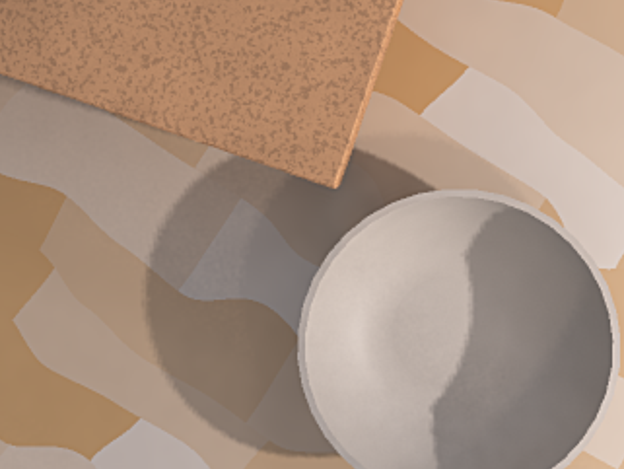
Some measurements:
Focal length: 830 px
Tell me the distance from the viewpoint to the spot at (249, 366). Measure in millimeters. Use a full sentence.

From the lens, the spot at (249, 366) is about 382 millimeters away.

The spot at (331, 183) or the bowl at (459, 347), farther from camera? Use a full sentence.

In terms of distance to the camera, between the spot at (331, 183) and the bowl at (459, 347) the larger belongs to the bowl at (459, 347).

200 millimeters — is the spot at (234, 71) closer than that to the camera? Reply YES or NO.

NO.

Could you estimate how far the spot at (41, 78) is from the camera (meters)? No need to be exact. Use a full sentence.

Measured from the camera, the spot at (41, 78) is 0.30 meters away.

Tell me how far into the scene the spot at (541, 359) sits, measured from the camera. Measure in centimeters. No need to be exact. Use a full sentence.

Seen from the camera, the spot at (541, 359) lies at a depth of 36 centimeters.

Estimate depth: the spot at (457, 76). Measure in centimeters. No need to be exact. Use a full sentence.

Relative to the camera, the spot at (457, 76) sits at a depth of 37 centimeters.

